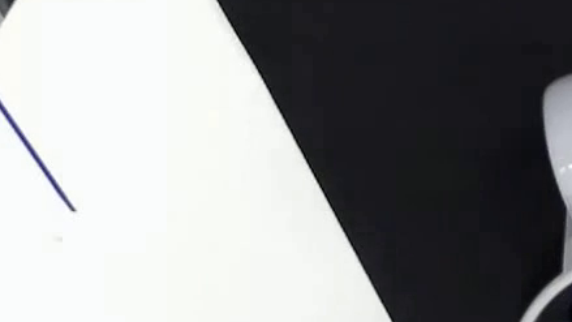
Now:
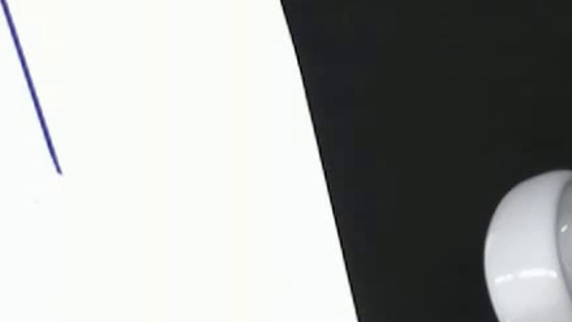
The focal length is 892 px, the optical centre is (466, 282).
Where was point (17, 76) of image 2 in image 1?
[14, 141]
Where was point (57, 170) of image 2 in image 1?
[71, 208]
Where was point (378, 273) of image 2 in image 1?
[369, 222]
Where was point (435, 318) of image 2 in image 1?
[425, 246]
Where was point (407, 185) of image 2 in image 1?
[375, 148]
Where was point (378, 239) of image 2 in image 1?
[362, 196]
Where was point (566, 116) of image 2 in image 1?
[489, 63]
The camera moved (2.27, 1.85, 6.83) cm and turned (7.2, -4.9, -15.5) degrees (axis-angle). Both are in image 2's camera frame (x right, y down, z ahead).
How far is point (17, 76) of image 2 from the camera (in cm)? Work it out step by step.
Match in image 1: (14, 141)
Lens distortion: small
With the camera's turn undone = (14, 141) rotated by (-7.2, 4.9, 15.5) degrees = (149, 157)
Disparity in x = 149 - 17 = 132 px
Pixels from centre = 149 - 466 = -317 px
Depth = (focal length * move right - pixels from centre * move ahead) / disparity = (892 * 2.27 - (-317) * 6.83) / 132 = (2024.84 - (-2165.11)) / 132 = 4189.95 / 132 = 31.7 cm
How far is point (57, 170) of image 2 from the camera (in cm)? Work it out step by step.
Match in image 1: (71, 208)
Lens distortion: small
With the camera's turn undone = (71, 208) rotated by (-7.2, 4.9, 15.5) degrees = (179, 231)
Disparity in x = 179 - 57 = 122 px
Pixels from centre = 179 - 466 = -287 px
Depth = (focal length * move right - pixels from centre * move ahead) / disparity = (892 * 2.27 - (-287) * 6.83) / 122 = (2024.84 - (-1960.21)) / 122 = 3985.05 / 122 = 32.7 cm
